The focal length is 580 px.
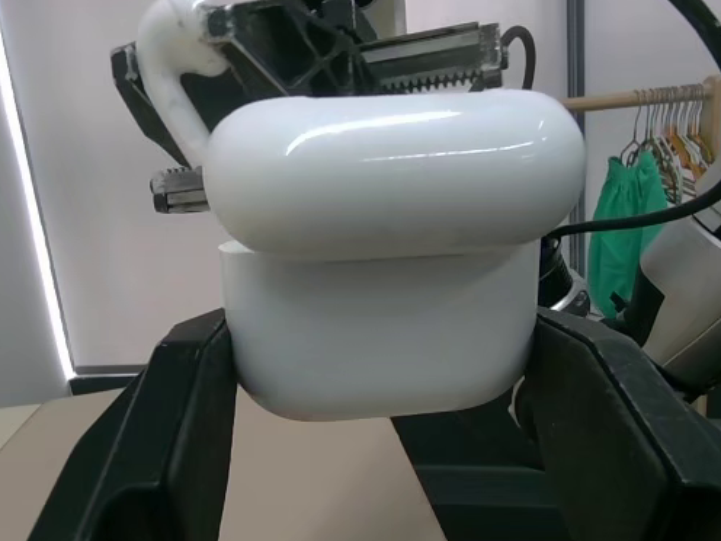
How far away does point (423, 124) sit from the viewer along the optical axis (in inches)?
2.77

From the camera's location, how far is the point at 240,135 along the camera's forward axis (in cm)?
7.1

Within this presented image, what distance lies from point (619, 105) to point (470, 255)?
95.2 cm

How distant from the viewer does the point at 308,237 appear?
73 millimetres

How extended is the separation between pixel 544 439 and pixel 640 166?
3.119ft

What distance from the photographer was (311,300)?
0.275ft

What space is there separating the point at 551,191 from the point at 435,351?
0.029 m

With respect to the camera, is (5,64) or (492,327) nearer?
(492,327)

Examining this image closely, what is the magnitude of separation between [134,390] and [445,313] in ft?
0.147

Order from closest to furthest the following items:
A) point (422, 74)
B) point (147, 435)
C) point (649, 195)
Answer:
1. point (147, 435)
2. point (422, 74)
3. point (649, 195)

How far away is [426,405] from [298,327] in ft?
0.079

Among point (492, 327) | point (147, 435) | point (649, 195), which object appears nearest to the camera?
point (147, 435)

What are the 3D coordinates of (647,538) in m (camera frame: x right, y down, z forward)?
(0.031, 0.030, 0.063)

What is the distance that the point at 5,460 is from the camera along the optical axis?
54.0cm

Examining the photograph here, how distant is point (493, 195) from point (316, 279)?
0.028m

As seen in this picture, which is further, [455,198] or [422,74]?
[422,74]

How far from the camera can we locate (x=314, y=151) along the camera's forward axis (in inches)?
2.70

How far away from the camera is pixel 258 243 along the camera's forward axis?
7.6cm

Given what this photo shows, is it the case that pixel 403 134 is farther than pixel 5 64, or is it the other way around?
pixel 5 64

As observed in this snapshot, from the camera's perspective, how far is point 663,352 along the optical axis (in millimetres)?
314

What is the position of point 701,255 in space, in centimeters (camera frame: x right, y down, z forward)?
(16.9, -0.7, 29.2)

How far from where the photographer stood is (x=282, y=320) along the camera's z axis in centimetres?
8.5

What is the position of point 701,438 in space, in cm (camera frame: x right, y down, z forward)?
(3.7, 1.8, 6.3)
